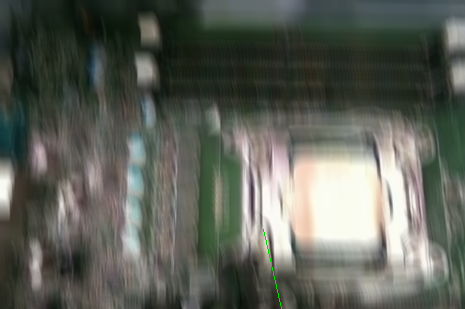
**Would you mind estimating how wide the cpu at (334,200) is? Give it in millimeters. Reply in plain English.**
About 46 mm.

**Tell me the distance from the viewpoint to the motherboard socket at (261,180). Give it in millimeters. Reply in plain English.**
Around 171 mm.

